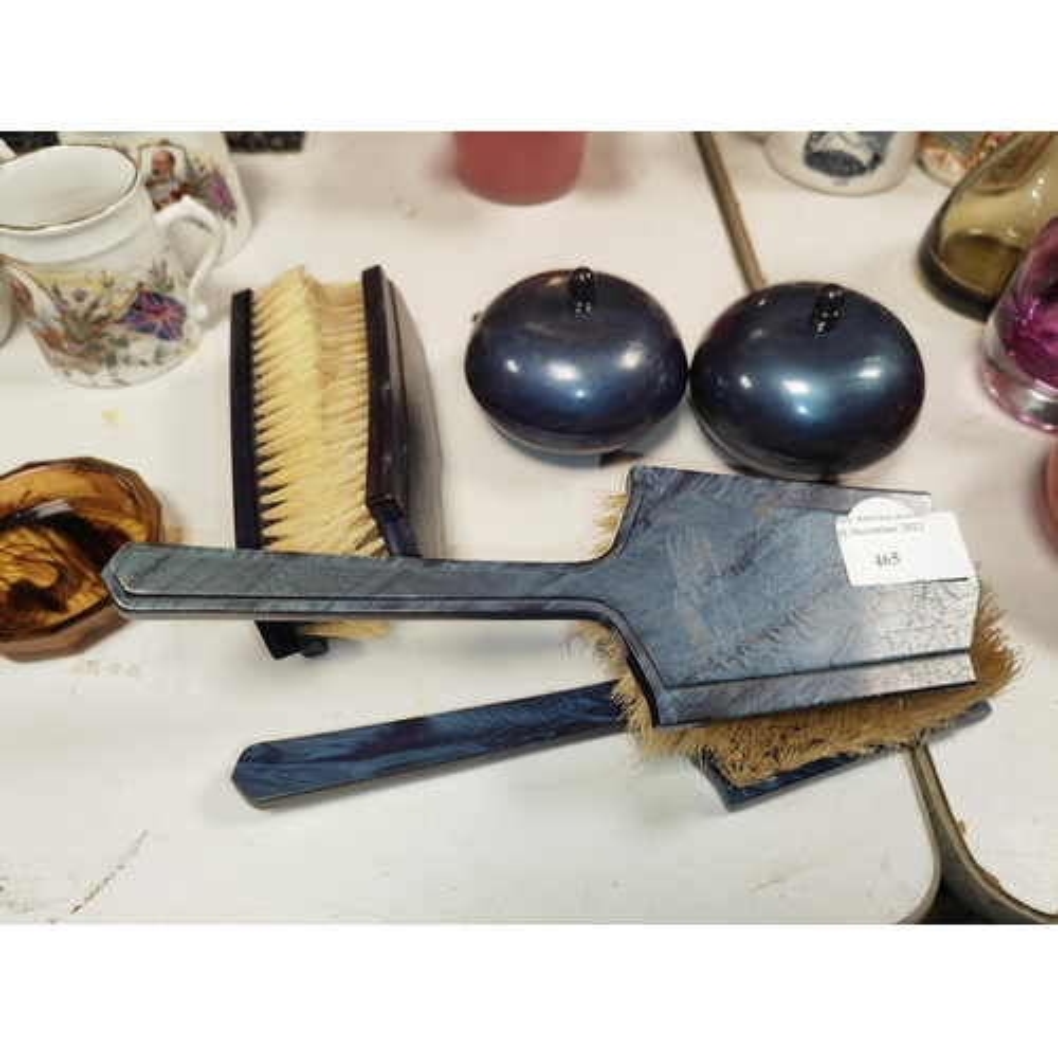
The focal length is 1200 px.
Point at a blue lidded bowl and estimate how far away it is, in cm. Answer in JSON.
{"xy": [807, 381], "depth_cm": 40.6}
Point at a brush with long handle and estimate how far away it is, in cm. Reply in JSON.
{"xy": [657, 593], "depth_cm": 36.8}
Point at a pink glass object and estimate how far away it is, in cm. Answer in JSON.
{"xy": [519, 166], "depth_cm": 52.0}
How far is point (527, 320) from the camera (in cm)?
41.5
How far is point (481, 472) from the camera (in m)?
0.441
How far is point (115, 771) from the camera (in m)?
0.379
